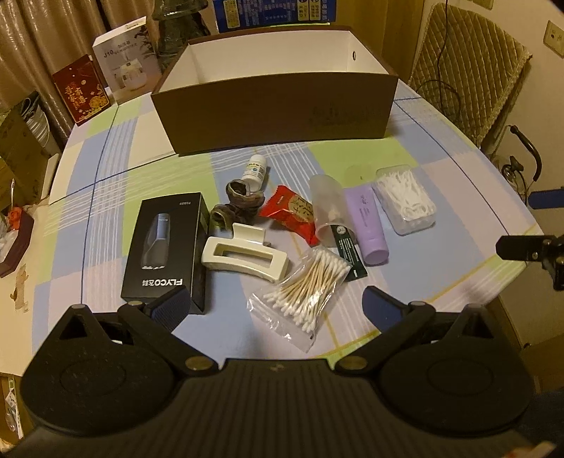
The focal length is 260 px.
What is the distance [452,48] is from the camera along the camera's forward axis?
0.61 metres

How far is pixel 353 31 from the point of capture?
1.349ft

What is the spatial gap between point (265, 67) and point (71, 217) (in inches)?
19.25

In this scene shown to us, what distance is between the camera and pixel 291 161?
0.37 meters

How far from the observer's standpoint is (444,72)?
69.8 centimetres

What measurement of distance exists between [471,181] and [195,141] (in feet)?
1.45

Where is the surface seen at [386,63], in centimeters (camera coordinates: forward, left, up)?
(32.4, -16.7, 24.8)

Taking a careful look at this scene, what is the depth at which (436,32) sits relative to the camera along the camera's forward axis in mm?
634

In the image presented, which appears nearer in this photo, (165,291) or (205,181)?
(165,291)

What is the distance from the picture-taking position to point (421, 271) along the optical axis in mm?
265

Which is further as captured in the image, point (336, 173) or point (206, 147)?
point (206, 147)

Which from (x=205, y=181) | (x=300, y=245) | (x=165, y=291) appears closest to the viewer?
(x=165, y=291)

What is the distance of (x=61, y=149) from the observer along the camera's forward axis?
4.052 ft

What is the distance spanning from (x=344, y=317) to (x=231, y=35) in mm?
537

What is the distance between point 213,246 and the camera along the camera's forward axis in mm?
270

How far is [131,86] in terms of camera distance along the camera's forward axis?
50.2 cm

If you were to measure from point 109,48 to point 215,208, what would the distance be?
1.643ft

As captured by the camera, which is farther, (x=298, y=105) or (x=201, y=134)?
(x=201, y=134)

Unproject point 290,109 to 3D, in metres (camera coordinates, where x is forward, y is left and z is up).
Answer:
(0.339, -0.018, 0.161)

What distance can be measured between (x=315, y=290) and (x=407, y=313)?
0.504 ft

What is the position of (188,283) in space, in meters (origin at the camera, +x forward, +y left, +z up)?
(0.230, 0.082, -0.054)

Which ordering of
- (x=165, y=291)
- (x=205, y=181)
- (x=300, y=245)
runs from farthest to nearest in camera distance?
(x=205, y=181), (x=300, y=245), (x=165, y=291)

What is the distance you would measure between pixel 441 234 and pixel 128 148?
53.2 centimetres
